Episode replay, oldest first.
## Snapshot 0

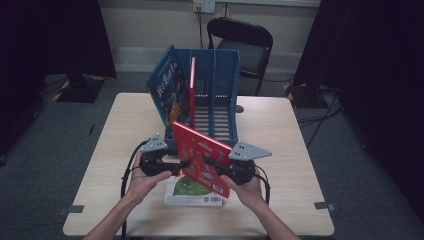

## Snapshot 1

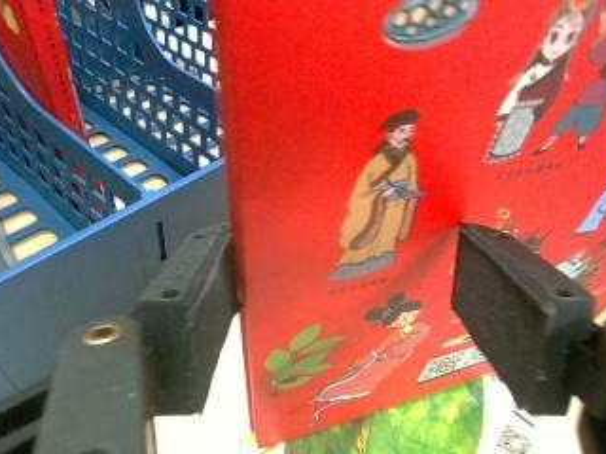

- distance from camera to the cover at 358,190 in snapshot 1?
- 0.076 metres
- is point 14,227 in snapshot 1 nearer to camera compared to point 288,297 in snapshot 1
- no
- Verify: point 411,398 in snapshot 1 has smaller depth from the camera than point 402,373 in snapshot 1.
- no
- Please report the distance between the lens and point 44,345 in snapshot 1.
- 0.161 metres
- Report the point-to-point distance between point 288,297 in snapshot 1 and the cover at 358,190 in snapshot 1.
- 0.032 metres
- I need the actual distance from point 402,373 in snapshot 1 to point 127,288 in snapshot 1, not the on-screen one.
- 0.125 metres
